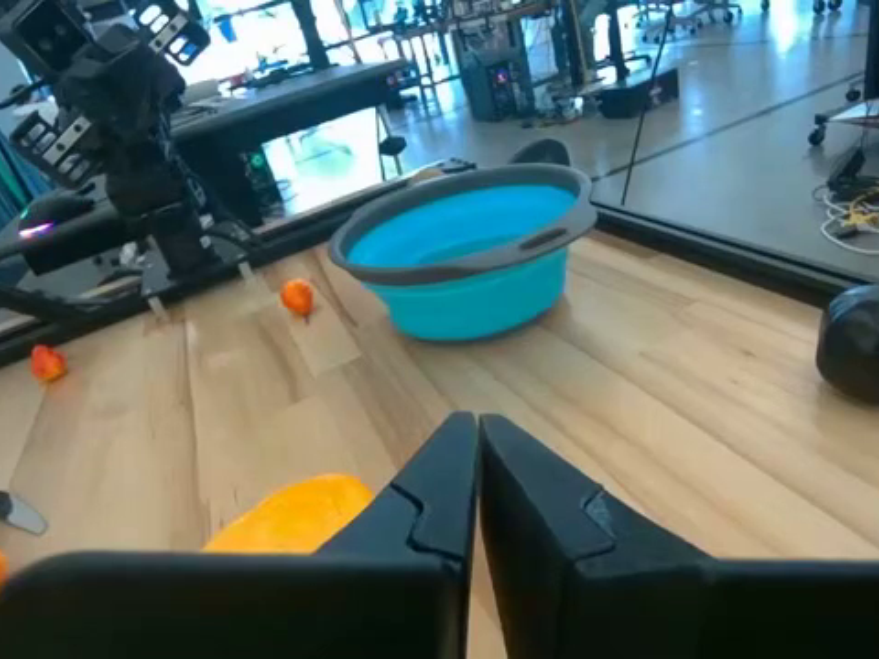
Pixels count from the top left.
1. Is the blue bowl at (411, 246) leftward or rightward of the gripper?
left
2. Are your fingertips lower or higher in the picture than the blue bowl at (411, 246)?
lower
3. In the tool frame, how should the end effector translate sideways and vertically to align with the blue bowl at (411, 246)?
left: 1.1 inches / down: 2.0 inches
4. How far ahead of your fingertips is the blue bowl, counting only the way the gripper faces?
15.7 inches
